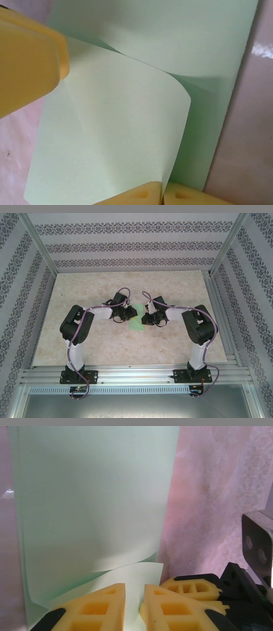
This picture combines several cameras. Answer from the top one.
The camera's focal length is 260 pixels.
lens-to-sheet near column 168, row 1 distance - 8.0 centimeters
distance from camera to point column 89, row 194 - 12.7 centimeters
viewer distance to point column 256, row 163 - 6.9 centimeters
point column 222, row 48 z-depth - 7.1 centimeters
camera range to point column 77, row 187 - 13.4 centimeters
d(the sheet near column 168, row 1, point column 89, row 194) - 9.5 centimeters
point column 151, row 114 camera range - 9.1 centimeters
lens-to-point column 253, row 169 distance - 7.0 centimeters
